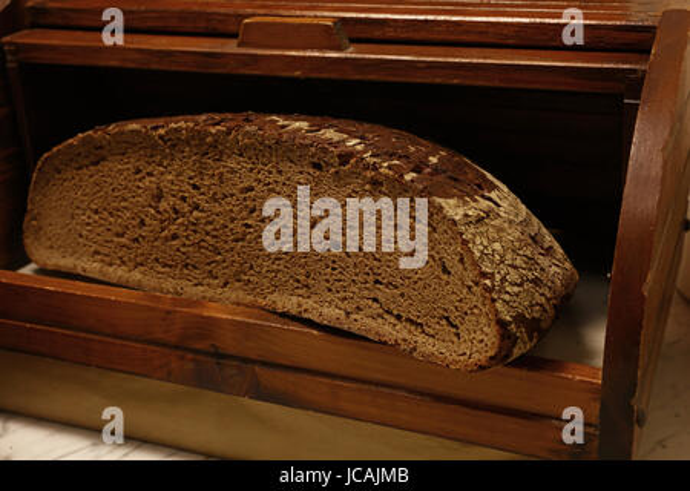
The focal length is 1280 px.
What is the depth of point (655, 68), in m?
0.611
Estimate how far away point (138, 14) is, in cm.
72.9
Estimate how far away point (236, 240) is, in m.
0.702
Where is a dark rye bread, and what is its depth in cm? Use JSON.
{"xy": [223, 257], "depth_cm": 71.1}
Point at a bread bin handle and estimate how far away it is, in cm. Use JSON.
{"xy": [293, 32], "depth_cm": 68.8}
